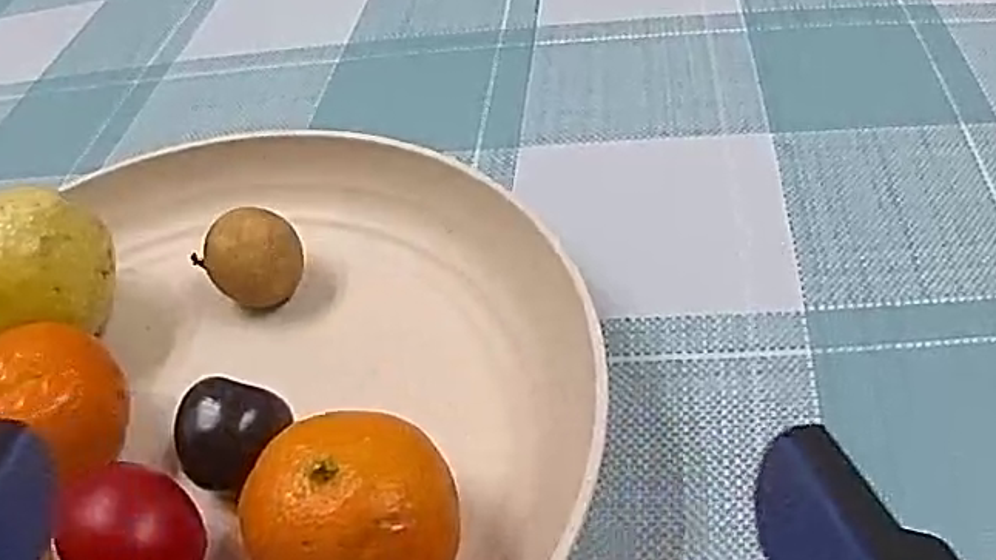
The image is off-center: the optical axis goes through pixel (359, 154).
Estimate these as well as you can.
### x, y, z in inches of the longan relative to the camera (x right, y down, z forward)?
(-1.5, 0.7, 9.3)

